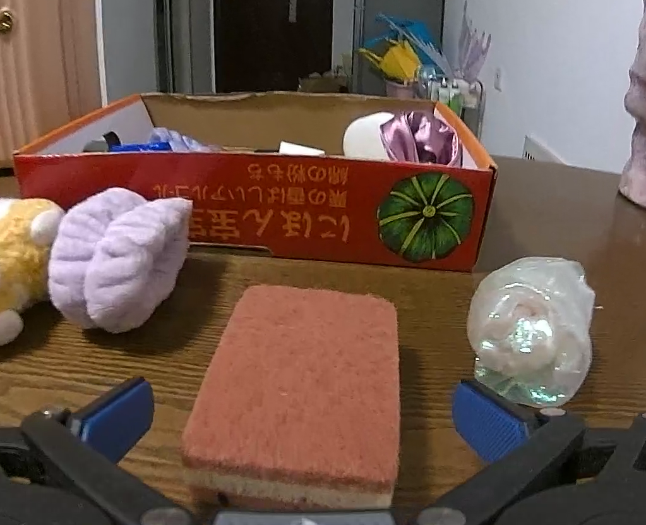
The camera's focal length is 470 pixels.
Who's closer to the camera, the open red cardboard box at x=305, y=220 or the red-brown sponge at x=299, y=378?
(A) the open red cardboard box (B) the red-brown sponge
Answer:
B
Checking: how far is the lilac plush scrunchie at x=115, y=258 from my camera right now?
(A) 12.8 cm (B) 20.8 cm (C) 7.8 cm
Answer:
B
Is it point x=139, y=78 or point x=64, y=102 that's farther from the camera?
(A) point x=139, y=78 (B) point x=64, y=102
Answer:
A
